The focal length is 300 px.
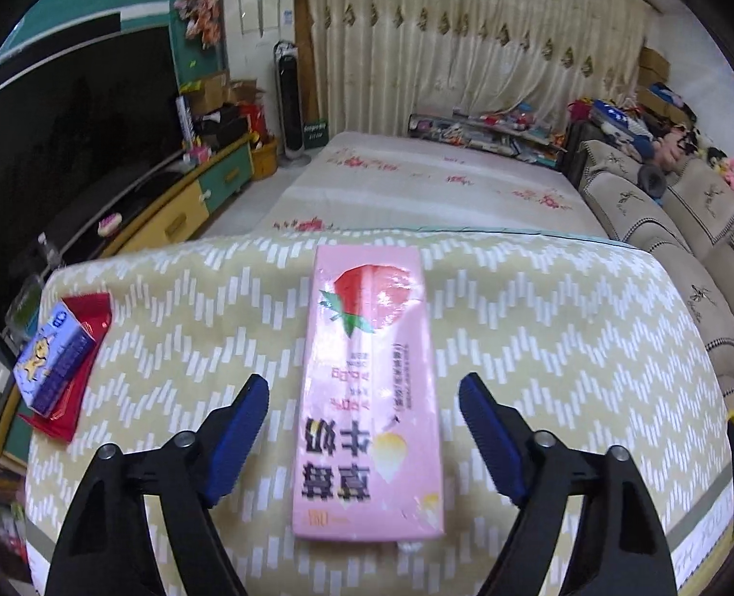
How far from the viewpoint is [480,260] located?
169 mm

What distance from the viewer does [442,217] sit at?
1204 mm

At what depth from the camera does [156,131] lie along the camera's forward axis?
3.516ft

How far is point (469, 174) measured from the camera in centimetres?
154.5

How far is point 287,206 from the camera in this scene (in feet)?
4.080

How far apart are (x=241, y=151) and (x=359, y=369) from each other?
6.105ft

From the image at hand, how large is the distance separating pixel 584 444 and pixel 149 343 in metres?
0.264

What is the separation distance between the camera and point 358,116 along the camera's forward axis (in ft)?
7.189

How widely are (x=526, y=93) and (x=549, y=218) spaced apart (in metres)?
1.436

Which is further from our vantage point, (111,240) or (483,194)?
(483,194)

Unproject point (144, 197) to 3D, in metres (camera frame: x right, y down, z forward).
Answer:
(-1.003, -0.465, 1.000)

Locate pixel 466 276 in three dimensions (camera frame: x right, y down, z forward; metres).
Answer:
(0.058, -0.013, 0.166)

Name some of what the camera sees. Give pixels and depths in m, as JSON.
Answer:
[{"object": "zigzag-cloth bench", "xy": [554, 352], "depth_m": 0.155}, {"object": "long pink strawberry-milk carton", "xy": [369, 396], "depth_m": 0.096}]

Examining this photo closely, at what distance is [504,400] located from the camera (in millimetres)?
137

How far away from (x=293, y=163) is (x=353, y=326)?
2.125 meters

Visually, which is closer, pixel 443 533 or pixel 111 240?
pixel 443 533

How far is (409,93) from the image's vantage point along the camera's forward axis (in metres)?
2.011

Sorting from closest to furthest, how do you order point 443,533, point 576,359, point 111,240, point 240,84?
point 443,533 → point 576,359 → point 111,240 → point 240,84
